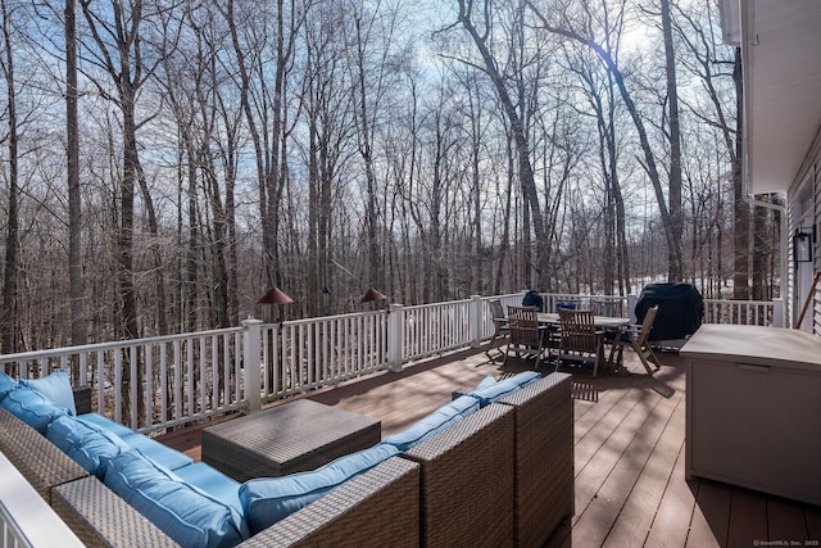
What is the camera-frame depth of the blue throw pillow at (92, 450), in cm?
168.6
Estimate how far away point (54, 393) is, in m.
2.664
